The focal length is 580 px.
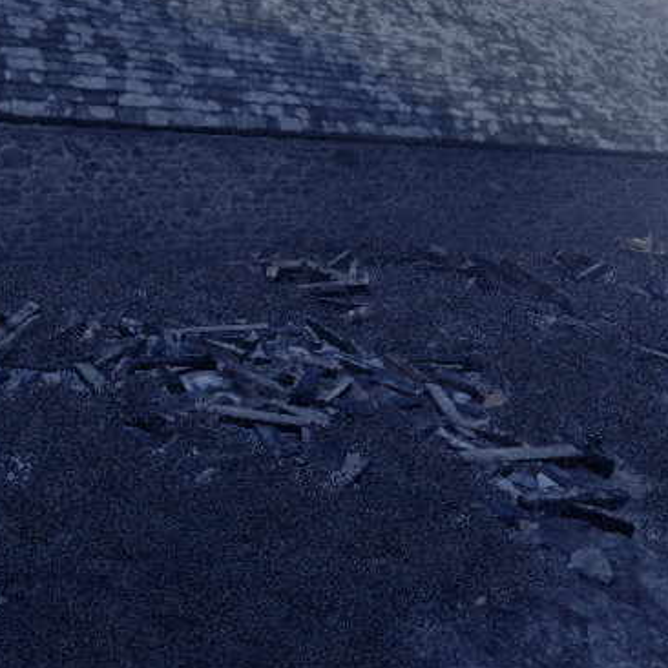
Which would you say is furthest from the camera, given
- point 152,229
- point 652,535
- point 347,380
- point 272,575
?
point 152,229

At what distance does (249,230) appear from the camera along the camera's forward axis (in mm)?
12359

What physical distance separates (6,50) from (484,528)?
34.1ft

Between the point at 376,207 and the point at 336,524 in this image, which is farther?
the point at 376,207

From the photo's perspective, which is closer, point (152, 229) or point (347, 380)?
point (347, 380)

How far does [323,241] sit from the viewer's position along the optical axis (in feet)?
43.8

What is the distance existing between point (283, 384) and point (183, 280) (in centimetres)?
352

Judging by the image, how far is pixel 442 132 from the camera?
13961 millimetres

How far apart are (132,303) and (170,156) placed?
319 cm

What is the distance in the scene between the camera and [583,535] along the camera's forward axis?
5854 millimetres

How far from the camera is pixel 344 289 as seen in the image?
10395 mm

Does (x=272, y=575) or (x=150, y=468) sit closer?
(x=272, y=575)

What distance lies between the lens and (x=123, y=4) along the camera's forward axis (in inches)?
441

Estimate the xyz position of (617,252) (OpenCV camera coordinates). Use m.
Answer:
(7.20, -2.01, 17.01)

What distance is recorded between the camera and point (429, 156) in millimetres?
14094

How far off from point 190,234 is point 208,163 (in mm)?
1403

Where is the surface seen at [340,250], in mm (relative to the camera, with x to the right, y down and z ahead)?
(32, -1846, 13776)

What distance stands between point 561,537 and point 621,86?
1653 centimetres

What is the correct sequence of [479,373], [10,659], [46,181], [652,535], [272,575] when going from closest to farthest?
[10,659], [272,575], [652,535], [479,373], [46,181]

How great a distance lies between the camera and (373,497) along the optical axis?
532 centimetres

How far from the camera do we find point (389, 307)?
11.0 meters

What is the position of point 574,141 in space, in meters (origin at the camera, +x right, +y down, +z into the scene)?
(5.73, -4.67, 16.16)

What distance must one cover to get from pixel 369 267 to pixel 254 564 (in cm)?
928
